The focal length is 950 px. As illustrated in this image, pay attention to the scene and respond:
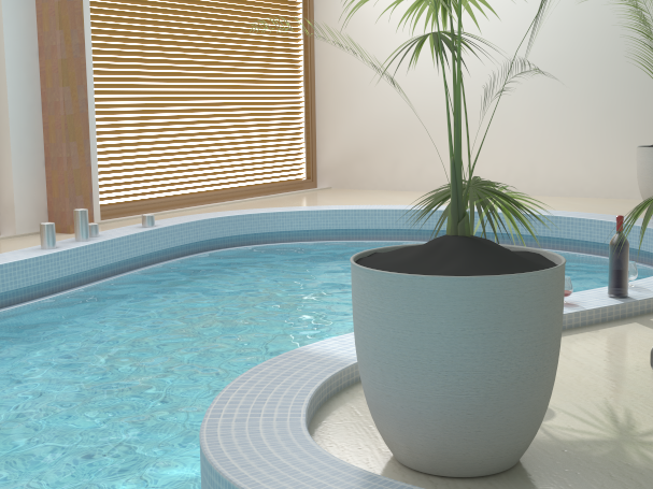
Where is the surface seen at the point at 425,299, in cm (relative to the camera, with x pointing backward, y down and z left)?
(-270, 15, -28)

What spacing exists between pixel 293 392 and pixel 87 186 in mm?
5837

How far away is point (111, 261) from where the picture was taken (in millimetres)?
7781

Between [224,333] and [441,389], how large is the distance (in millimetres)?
3275

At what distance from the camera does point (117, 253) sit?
7.87 metres

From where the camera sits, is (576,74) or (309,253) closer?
(309,253)

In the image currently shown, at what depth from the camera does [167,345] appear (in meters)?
5.59

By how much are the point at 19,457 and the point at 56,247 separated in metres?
3.68

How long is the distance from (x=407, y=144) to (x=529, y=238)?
138 inches

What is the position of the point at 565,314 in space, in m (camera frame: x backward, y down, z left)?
(-4.75, 0.35, -1.18)

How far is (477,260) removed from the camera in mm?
2832

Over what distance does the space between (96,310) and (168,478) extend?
322 cm

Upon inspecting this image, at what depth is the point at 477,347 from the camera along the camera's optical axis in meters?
2.70

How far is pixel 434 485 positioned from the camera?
9.34ft

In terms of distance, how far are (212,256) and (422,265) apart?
6.18 meters

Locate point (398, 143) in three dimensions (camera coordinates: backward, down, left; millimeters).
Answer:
(-12373, -1308, -930)

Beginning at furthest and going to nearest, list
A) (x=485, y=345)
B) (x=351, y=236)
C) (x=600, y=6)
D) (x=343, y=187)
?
(x=343, y=187)
(x=600, y=6)
(x=351, y=236)
(x=485, y=345)

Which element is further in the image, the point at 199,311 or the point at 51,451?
the point at 199,311

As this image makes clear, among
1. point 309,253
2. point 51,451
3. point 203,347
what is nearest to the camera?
point 51,451

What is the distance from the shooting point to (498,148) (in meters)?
11.6

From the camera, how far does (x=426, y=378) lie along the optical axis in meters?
2.75

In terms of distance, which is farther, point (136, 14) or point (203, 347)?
point (136, 14)

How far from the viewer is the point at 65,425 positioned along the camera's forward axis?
13.8 ft
